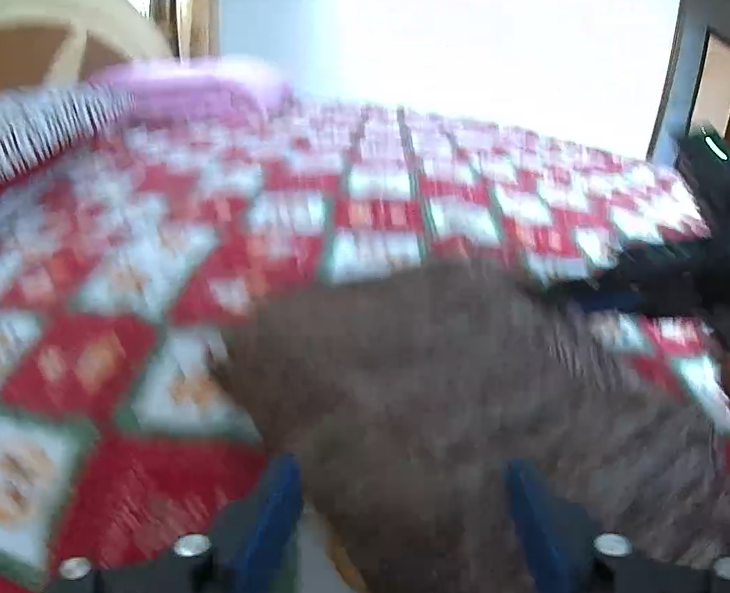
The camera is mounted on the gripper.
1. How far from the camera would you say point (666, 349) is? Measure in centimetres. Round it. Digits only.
29
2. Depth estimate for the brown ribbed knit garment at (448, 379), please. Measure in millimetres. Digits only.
199
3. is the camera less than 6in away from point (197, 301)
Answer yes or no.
No
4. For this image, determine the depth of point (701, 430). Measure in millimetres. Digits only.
171
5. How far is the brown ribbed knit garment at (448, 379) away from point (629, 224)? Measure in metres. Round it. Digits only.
0.54
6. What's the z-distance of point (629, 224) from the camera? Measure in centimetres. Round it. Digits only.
56
